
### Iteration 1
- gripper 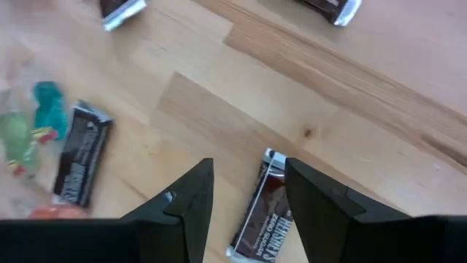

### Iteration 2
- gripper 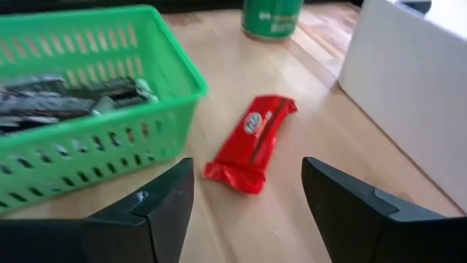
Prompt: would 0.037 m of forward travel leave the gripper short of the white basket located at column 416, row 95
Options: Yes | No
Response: Yes

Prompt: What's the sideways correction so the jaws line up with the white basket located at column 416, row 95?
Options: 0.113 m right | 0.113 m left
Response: 0.113 m right

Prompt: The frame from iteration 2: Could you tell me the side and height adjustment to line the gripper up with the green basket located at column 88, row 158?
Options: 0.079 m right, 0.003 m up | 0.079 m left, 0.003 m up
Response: 0.079 m left, 0.003 m up

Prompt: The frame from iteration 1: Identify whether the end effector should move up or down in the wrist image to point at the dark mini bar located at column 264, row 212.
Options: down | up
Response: down

